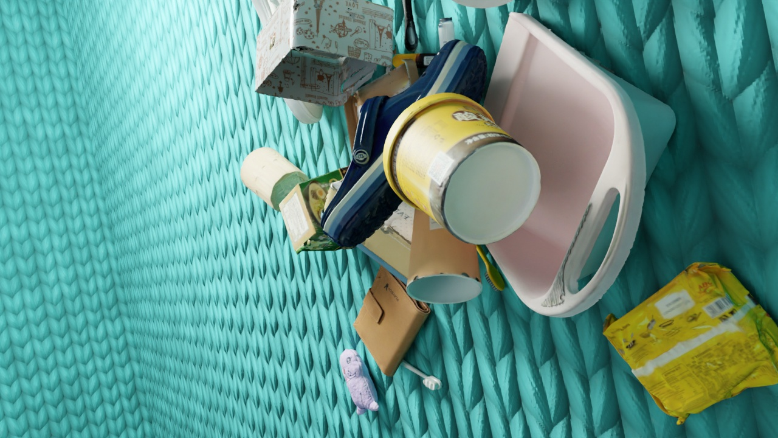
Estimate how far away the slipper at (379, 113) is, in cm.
60.3
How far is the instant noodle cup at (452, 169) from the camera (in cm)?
50.6
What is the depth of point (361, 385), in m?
0.89
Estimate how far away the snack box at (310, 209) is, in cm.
83.0
